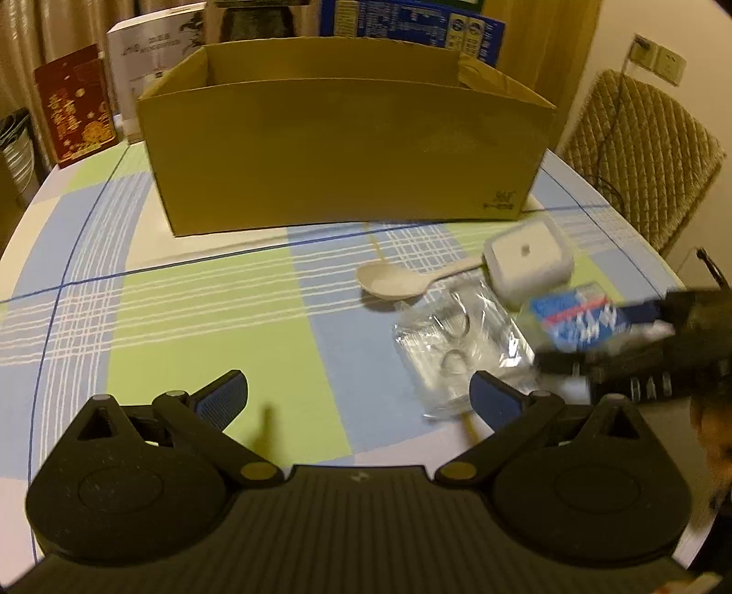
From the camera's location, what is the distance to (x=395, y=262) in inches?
10.56

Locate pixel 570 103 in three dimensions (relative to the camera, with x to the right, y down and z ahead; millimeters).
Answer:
(637, -562, 768)

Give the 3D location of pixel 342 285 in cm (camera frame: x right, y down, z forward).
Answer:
(-1.1, -0.4, 24.6)

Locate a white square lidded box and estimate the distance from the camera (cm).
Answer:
(526, 258), 22.5 cm

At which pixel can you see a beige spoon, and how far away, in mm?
[394,281], 247 mm

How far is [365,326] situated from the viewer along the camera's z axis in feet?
0.734

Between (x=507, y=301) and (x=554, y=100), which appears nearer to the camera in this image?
(x=507, y=301)

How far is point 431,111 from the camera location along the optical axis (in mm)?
216

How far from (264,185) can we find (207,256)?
72 millimetres

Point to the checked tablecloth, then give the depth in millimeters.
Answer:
(183, 311), 217 millimeters

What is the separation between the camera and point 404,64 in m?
0.358

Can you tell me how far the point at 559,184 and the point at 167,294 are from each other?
1.544 ft

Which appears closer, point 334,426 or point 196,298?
point 334,426

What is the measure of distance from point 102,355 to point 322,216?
205 mm

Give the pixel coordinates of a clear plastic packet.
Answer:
(458,347)

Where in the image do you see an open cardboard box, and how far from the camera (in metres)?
(339, 151), 0.232 metres

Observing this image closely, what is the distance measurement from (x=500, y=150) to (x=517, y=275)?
0.359ft

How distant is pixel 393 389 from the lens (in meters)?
0.194

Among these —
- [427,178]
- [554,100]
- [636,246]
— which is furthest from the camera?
[554,100]

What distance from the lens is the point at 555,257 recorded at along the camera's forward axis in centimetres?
21.0

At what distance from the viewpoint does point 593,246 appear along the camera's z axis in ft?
1.024

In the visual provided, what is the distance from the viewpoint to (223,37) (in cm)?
33.1
